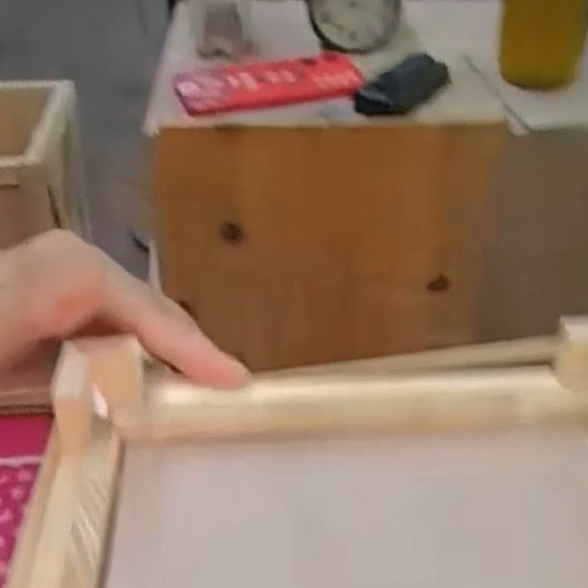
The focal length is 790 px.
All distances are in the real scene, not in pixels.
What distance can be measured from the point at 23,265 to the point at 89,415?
0.062 meters

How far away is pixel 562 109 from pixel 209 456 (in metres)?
0.582

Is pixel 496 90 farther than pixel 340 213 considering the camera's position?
Yes

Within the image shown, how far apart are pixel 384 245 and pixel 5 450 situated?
2.521ft

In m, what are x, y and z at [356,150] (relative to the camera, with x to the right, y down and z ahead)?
(0.046, -0.106, 0.581)

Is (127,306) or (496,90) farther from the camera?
(496,90)

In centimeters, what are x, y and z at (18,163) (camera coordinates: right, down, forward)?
(-33.0, -15.6, 95.3)

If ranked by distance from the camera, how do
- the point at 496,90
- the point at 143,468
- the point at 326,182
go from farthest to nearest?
1. the point at 496,90
2. the point at 326,182
3. the point at 143,468

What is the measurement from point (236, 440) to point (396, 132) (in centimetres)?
35.1

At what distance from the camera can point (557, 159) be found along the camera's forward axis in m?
0.635

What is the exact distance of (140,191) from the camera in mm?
680

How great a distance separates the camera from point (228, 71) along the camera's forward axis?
69.0cm

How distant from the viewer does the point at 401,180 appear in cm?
60.2

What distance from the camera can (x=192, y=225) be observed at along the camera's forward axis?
2.284 feet

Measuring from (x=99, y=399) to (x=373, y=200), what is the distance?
1.248 ft

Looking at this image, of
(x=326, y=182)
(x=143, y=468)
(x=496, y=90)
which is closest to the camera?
(x=143, y=468)

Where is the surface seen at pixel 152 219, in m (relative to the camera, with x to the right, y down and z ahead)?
(-0.125, -0.066, 0.702)

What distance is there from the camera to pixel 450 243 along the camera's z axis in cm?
66.9

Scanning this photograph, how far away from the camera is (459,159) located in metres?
0.592

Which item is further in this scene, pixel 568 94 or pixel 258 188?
pixel 568 94

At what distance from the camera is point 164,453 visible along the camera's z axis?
11.50 inches

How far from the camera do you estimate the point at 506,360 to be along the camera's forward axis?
0.986 feet

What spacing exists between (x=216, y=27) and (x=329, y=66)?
0.429 feet
